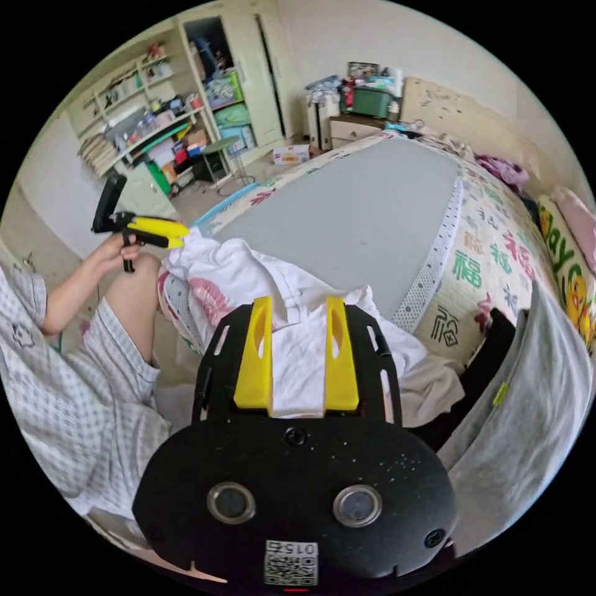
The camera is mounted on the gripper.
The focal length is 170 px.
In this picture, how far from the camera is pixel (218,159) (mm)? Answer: Maybe 1676 mm.
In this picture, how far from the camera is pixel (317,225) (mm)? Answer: Maybe 431 mm.
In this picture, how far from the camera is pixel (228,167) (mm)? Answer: Maybe 1864 mm.
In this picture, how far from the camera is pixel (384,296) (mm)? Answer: Maybe 326 mm.
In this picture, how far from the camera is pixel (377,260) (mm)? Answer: Maybe 363 mm.
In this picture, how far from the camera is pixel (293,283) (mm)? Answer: Maybe 356 mm.
